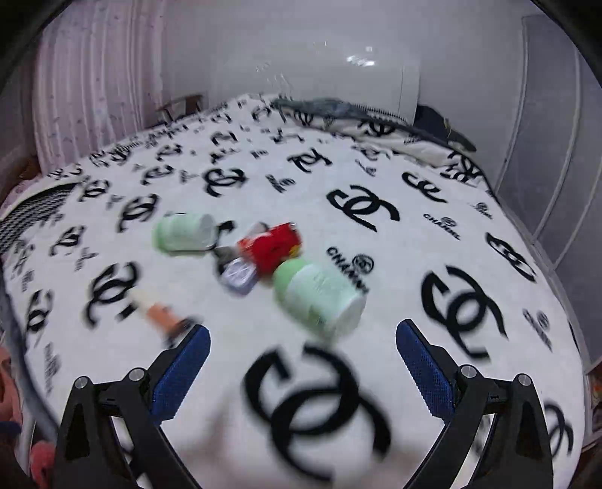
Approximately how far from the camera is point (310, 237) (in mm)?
279

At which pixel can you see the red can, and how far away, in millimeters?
(273, 246), 227 millimeters

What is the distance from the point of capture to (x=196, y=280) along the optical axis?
235 millimetres

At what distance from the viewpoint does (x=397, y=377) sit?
15.6 centimetres

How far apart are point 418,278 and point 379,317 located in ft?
0.235

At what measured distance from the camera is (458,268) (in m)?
0.233

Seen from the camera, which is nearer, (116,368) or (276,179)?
(116,368)

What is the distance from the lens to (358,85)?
1344mm

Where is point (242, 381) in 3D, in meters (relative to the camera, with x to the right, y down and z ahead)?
(-0.047, 0.092, 0.157)

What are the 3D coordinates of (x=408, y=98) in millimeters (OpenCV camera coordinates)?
(801, -1237, 1294)

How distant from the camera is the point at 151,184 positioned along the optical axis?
425 mm

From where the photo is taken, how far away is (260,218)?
1.021ft

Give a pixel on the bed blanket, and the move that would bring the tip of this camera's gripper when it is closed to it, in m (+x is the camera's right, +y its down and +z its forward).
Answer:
[461,194], offset (0.325, -0.174, 0.251)

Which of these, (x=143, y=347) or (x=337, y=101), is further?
(x=337, y=101)

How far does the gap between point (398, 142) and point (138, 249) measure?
664mm

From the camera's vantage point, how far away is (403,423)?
0.128m

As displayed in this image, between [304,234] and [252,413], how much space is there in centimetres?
20.9

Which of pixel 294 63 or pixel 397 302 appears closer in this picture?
pixel 397 302

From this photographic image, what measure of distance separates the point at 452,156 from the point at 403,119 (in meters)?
1.257
